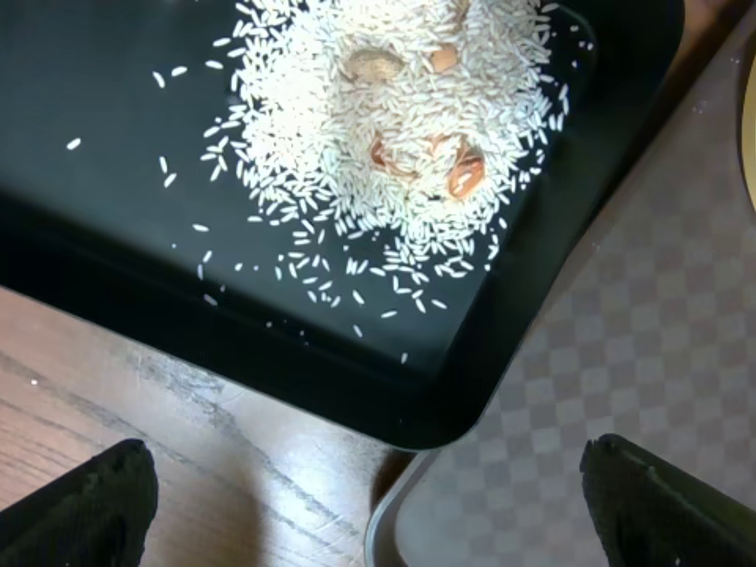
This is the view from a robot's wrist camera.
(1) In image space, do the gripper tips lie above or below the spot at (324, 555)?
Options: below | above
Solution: above
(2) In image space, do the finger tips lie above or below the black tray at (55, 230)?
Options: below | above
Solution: below
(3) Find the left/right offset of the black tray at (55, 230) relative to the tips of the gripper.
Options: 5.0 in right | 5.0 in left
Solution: 5.0 in left
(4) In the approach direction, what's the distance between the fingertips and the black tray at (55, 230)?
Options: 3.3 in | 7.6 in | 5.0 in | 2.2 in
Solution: 5.0 in
